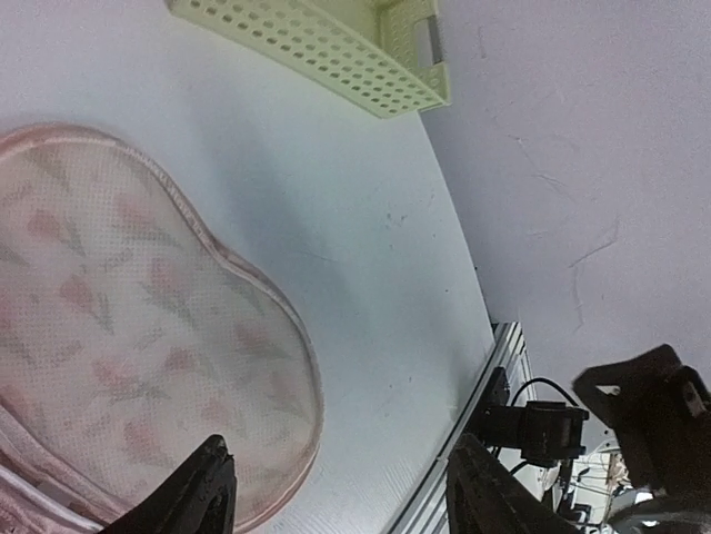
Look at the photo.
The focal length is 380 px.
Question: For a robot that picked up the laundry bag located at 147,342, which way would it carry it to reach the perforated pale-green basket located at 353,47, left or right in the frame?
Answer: right

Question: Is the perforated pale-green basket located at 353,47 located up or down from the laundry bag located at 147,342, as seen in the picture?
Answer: up

